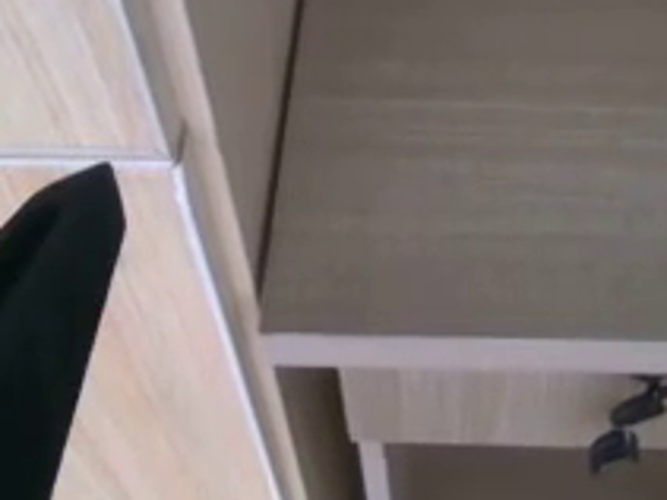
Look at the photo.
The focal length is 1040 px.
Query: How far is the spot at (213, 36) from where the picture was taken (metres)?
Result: Its depth is about 0.362 m.
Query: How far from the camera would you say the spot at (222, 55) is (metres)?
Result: About 0.381 m from the camera.
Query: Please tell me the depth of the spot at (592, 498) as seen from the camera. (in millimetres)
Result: 988 mm, roughly.
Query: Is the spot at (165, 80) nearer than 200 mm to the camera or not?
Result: Nope
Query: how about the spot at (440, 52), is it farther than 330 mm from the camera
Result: Yep
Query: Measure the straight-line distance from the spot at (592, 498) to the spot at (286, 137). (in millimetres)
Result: roughly 624 mm
